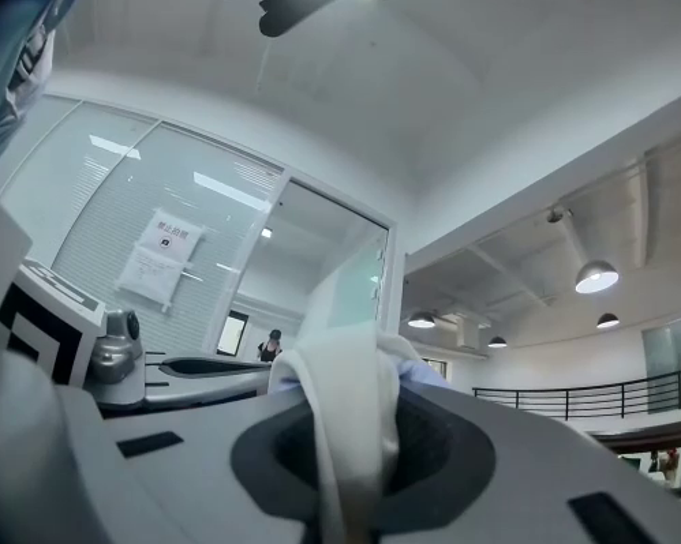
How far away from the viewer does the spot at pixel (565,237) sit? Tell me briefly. The z-distance from the camera to the spot at pixel (565,237) is 216.0 cm.
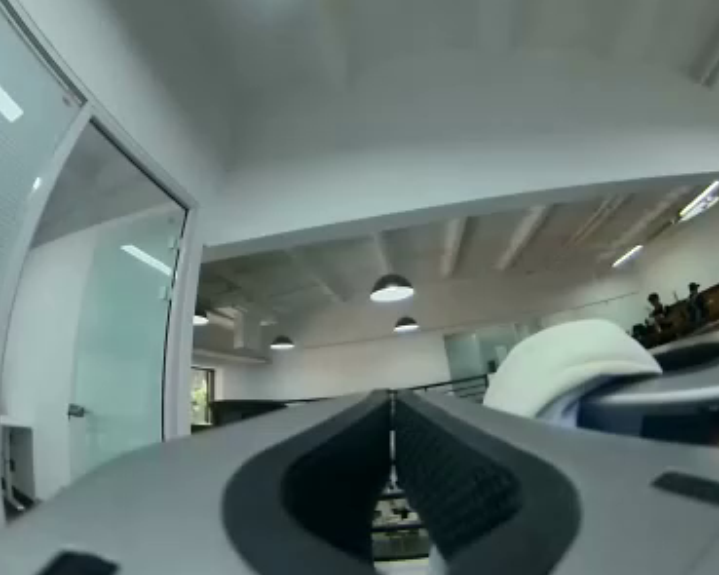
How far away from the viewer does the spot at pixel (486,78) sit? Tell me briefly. The z-distance from the camera to the spot at pixel (486,78) is 187.7 cm.
